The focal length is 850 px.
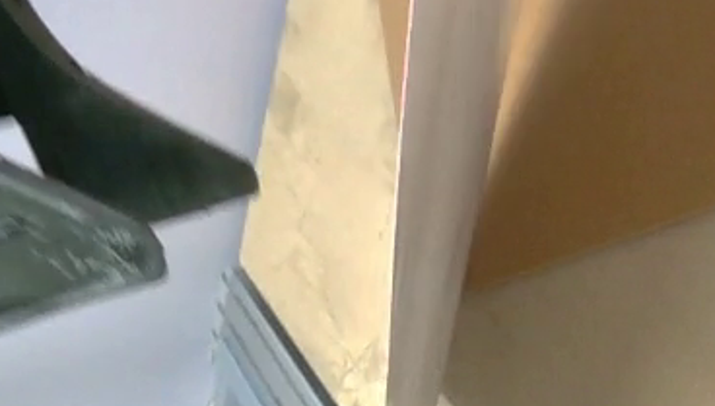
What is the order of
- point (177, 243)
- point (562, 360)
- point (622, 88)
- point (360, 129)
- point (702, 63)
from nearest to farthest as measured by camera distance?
point (702, 63), point (622, 88), point (562, 360), point (360, 129), point (177, 243)

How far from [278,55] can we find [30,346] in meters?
0.31

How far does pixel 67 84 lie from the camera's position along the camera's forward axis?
0.989 ft

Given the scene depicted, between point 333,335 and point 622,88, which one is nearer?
point 622,88

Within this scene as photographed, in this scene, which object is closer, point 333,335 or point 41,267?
point 41,267

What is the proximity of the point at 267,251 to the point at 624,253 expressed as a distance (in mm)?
375

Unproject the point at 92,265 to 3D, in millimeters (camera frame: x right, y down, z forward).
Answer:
(-65, 16, 210)

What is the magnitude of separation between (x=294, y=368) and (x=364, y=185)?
17.1 cm

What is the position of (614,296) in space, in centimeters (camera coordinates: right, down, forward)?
(10.8, 3.9, 34.7)

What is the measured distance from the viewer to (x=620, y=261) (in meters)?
0.34

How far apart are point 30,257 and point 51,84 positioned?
0.11 metres

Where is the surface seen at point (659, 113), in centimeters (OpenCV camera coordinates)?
(11.8, -3.5, 32.9)

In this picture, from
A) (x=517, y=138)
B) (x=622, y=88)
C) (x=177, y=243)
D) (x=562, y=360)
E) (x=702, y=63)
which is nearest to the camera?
(x=702, y=63)

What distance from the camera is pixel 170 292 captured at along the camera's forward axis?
726mm

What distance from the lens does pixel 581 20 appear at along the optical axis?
1.208 ft

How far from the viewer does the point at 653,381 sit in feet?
1.08

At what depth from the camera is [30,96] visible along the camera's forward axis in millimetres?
304

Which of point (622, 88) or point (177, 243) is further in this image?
point (177, 243)

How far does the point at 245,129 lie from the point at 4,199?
0.48m

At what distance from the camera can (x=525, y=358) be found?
394 millimetres

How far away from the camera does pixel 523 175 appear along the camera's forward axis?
0.40 m

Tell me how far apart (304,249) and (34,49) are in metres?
0.33

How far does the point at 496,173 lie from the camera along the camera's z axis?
414 millimetres
